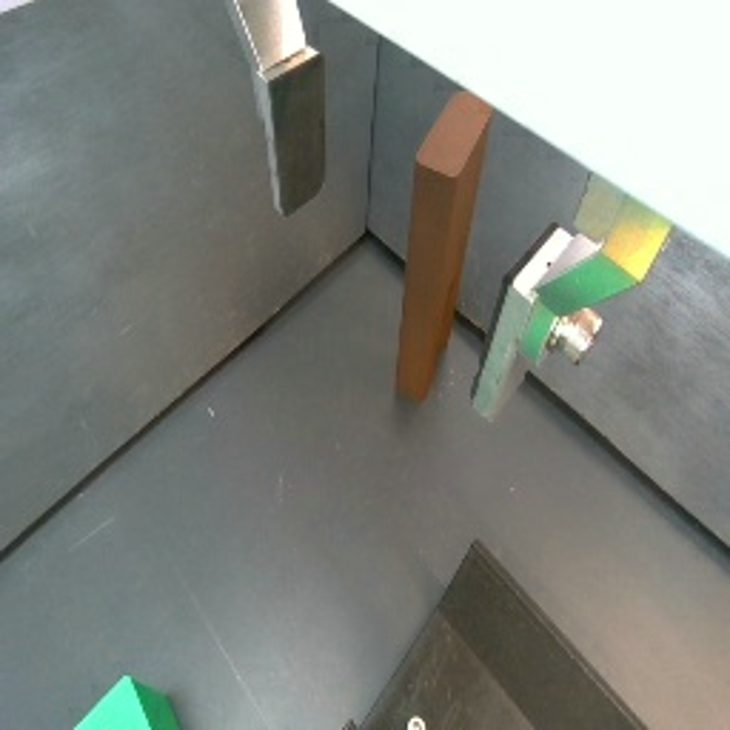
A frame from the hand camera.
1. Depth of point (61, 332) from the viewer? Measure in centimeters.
I'd estimate 29.0 centimeters.
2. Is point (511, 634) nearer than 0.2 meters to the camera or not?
no
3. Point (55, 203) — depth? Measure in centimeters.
Depth: 28.6 centimeters.
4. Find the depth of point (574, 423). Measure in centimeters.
Approximately 32.6 centimeters.
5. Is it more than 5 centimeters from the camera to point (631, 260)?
yes
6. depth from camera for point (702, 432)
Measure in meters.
0.280 meters from the camera.
